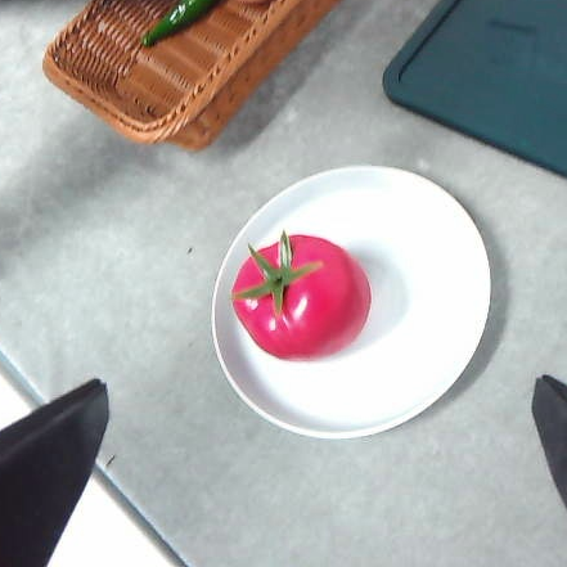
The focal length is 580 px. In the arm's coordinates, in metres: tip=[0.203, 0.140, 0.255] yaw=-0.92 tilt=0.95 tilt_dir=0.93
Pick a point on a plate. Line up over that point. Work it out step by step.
Plate: at (417, 244)
Where the gripper would land: (468, 520)
Offset right in the image ≈ -0.012 m
Offset up in the image ≈ 0.165 m
Image right, in the arm's axes = (cos(yaw), sin(yaw)) = (cos(-0.92), sin(-0.92)) = (0.606, -0.796)
Image up, in the arm's axes = (-sin(yaw), cos(yaw)) = (0.796, 0.606)
Move = offset right × image right + offset up × image up = -0.012 × (0.606, -0.796) + 0.165 × (0.796, 0.606) = (0.124, 0.110) m
New position = tip + move = (0.203, 0.140) + (0.124, 0.110) = (0.327, 0.250) m
Length of the move = √(0.124² + 0.110²) = 0.166 m
Lined up already (within 0.02 m)? 0.166 ≥ 0.02, so no
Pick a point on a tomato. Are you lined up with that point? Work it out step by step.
Tomato: at (300, 289)
Where the gripper would land: (468, 520)
Offset right in the image ≈ -0.071 m
Offset up in the image ≈ 0.113 m
Image right, in the arm's axes = (cos(yaw), sin(yaw)) = (cos(-0.92), sin(-0.92)) = (0.606, -0.796)
Image up, in the arm's axes = (-sin(yaw), cos(yaw)) = (0.796, 0.606)
Move = offset right × image right + offset up × image up = -0.071 × (0.606, -0.796) + 0.113 × (0.796, 0.606) = (0.047, 0.125) m
New position = tip + move = (0.203, 0.140) + (0.047, 0.125) = (0.250, 0.265) m
Length of the move = √(0.047² + 0.125²) = 0.134 m
Lined up (within 0.02 m)? 0.134 ≥ 0.02, so no
